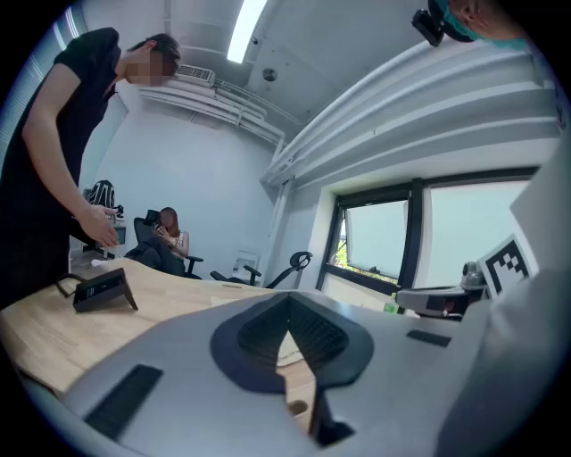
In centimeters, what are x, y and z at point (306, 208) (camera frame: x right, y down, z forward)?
(26.6, -22.9, 167.2)

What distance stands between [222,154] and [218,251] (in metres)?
1.539

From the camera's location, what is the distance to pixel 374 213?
1266 millimetres

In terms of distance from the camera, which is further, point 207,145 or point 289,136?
point 289,136

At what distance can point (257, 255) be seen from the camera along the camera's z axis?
85.62 inches

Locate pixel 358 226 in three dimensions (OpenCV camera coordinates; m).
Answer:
(0.846, -0.003, 1.452)

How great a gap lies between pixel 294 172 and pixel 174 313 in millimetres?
1713

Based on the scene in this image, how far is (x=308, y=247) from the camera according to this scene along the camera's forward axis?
4.627 ft

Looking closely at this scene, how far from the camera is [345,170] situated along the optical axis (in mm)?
1220

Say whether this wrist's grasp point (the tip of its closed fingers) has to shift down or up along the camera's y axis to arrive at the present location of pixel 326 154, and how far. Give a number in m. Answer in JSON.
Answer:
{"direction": "up", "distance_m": 0.732}

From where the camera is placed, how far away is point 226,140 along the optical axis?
1.939m

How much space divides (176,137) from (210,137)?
558mm

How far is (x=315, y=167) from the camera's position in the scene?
1.507 metres

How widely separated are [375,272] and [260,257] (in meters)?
1.535

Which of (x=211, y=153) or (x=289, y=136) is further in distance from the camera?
(x=289, y=136)

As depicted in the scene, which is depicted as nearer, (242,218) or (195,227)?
(195,227)

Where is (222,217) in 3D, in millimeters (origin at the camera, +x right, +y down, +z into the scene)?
(-954, -140, 1934)

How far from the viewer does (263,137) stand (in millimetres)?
1972

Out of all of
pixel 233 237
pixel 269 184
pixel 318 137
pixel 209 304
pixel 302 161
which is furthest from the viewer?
pixel 269 184

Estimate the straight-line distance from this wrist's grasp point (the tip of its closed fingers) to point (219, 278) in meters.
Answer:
1.072

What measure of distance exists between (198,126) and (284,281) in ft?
9.097

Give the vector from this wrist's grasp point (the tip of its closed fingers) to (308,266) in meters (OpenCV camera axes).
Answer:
(0.239, 0.378, 1.297)

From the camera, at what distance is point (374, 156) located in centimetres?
93.2

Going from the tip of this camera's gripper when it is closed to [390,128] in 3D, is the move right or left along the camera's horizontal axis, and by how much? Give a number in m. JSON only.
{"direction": "right", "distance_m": 0.731}

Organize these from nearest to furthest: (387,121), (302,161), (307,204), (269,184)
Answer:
(387,121)
(302,161)
(307,204)
(269,184)

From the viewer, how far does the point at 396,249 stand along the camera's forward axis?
41.34 inches

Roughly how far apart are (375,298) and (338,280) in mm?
435
